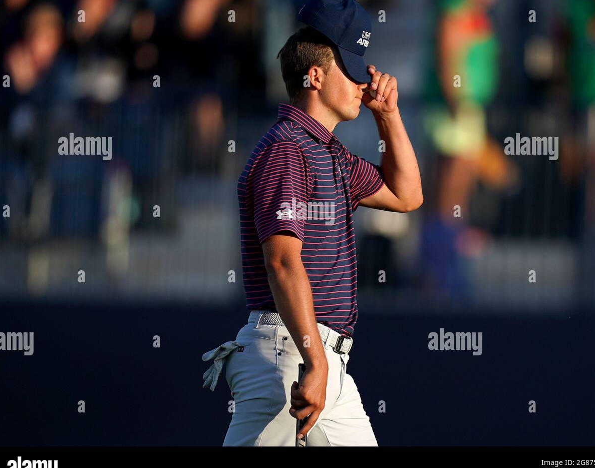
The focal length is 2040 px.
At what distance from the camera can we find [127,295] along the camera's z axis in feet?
43.3

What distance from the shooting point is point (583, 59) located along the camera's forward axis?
505 inches

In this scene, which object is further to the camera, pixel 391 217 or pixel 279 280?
pixel 391 217

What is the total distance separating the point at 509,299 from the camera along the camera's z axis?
41.9 ft

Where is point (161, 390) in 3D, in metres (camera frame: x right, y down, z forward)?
(-0.82, 0.94, 12.32)

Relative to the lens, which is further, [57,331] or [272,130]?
[57,331]

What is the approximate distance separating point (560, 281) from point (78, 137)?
10.7 feet

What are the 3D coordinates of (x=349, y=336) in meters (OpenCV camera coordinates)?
(0.16, 0.31, 6.22)

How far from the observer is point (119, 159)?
1326 cm

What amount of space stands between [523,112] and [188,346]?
2556mm

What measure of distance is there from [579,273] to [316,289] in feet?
22.3

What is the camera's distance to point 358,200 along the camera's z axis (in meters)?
7.05

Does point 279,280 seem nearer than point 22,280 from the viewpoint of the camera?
Yes

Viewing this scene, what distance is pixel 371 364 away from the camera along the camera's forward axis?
12380 mm

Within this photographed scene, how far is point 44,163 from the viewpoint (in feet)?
44.2

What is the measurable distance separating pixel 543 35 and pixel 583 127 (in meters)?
0.73

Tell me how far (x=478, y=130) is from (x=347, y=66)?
6512 mm

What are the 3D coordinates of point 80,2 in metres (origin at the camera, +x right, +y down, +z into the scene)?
(-1.46, -1.56, 13.77)

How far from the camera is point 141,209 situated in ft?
43.2

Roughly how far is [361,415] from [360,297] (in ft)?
21.4

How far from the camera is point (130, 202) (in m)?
13.2
